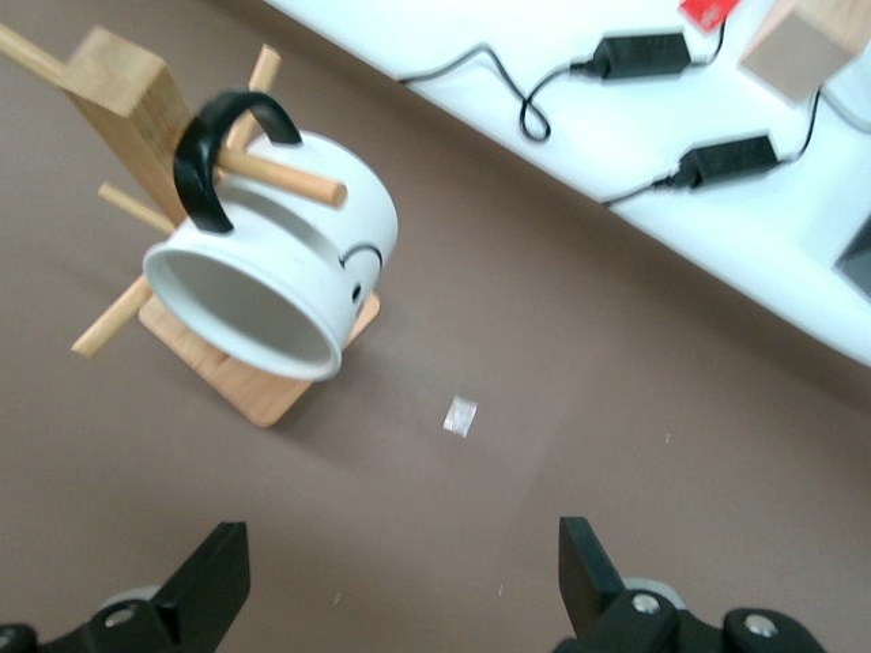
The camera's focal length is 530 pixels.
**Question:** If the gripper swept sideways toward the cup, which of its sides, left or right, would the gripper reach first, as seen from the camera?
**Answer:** Right

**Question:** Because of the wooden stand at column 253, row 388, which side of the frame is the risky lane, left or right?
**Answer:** Left

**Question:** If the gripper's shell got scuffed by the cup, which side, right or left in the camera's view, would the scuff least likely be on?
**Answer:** Right

